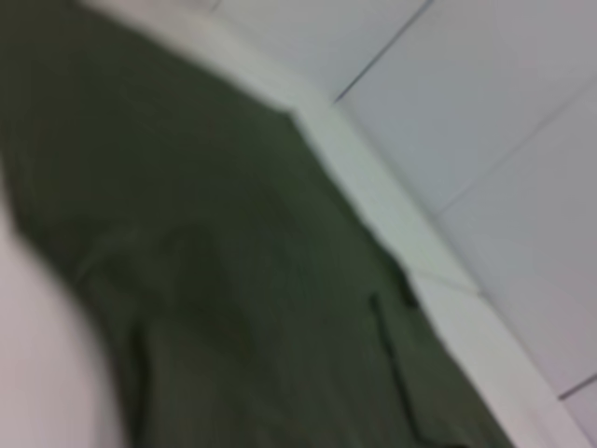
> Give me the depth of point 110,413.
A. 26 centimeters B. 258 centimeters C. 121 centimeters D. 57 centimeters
A
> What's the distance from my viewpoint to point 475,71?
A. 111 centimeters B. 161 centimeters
A
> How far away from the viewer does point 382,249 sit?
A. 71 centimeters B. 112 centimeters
A
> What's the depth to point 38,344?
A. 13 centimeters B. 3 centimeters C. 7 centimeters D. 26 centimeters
D
